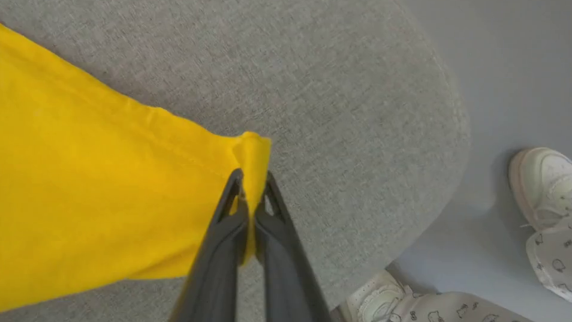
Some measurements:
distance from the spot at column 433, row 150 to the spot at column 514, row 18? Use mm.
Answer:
550
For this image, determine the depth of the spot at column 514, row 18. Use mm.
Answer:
543
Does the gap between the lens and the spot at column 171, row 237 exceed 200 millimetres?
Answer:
no
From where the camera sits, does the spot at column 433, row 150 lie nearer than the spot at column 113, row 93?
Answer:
no
